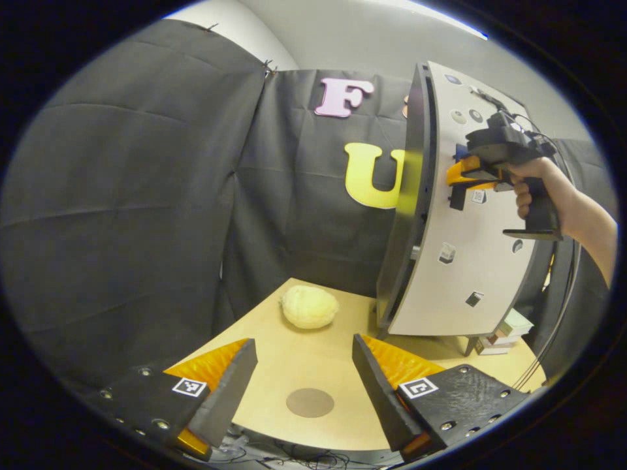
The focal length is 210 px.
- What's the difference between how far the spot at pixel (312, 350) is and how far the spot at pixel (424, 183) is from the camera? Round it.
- about 11 cm
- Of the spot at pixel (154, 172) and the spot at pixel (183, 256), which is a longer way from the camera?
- the spot at pixel (183, 256)
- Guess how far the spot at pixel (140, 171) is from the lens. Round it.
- about 59 cm
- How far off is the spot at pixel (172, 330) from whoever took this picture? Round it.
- about 81 cm
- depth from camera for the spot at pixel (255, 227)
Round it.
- about 107 cm
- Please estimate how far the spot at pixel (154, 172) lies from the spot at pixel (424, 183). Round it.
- about 95 cm
